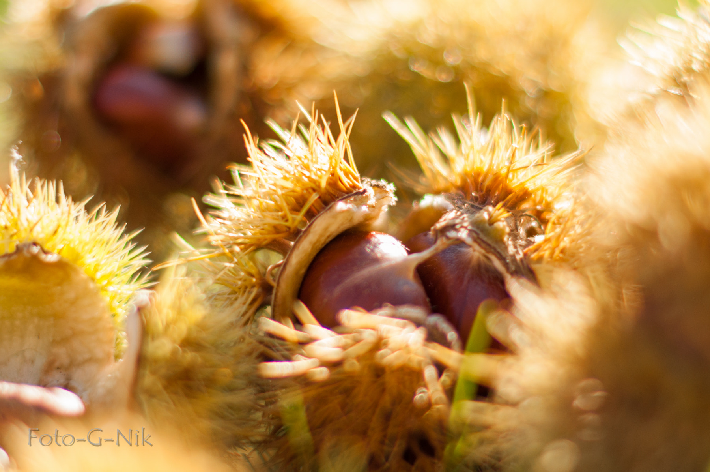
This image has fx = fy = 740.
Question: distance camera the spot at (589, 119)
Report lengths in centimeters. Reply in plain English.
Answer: The spot at (589, 119) sits 22.0 cm from the camera.

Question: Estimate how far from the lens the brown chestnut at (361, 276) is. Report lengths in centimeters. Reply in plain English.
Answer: The camera is separated from the brown chestnut at (361, 276) by 15.0 cm.

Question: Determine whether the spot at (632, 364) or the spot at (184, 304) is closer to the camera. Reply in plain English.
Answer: Of the spot at (632, 364) and the spot at (184, 304), the one in front from the camera's view is the spot at (632, 364).

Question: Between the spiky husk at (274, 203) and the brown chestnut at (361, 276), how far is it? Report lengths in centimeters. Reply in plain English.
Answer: A string stretched from the brown chestnut at (361, 276) to the spiky husk at (274, 203) would measure 2.9 cm.

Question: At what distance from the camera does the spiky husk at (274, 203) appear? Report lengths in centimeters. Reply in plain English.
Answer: Measured from the camera, the spiky husk at (274, 203) is 16.6 cm away.

